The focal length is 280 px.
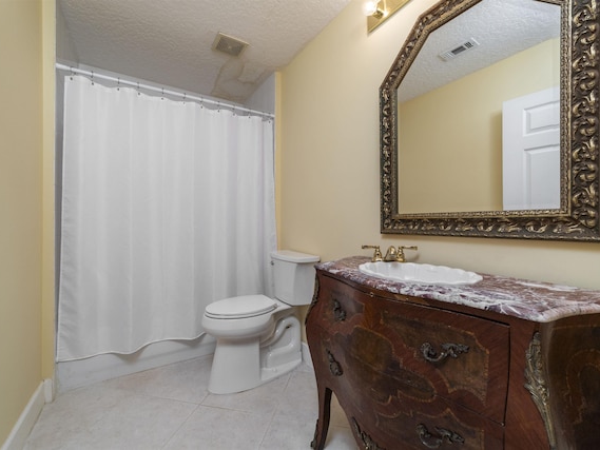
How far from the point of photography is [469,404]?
0.65 metres

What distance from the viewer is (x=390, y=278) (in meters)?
0.88

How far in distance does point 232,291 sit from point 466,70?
195cm

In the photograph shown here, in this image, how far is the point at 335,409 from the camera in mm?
1512

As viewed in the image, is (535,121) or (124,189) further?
(124,189)

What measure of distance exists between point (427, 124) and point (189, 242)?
1.65 meters

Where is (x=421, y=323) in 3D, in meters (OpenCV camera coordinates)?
(0.33, 0.26, 0.74)

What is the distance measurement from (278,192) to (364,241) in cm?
103

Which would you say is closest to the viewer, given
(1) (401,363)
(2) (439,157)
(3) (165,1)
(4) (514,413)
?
(4) (514,413)

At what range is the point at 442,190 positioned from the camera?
1.18 m

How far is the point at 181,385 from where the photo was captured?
1722 mm

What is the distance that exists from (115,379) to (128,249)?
2.73ft

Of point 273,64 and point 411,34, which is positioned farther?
point 273,64

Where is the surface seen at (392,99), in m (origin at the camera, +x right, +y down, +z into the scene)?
(0.45, -0.61, 1.34)

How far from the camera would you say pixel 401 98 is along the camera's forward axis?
1.32 m

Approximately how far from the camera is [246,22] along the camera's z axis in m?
1.73

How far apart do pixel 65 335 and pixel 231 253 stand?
1070mm

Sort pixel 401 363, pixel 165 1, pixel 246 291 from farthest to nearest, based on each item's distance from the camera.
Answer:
pixel 246 291, pixel 165 1, pixel 401 363

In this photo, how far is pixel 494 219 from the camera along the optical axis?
3.23 ft

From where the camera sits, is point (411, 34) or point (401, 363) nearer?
point (401, 363)

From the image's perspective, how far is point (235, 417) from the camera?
1.42 m

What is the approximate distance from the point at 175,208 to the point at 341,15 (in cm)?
163

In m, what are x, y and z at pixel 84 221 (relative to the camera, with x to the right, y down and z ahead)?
(-1.28, -0.02, 1.68)
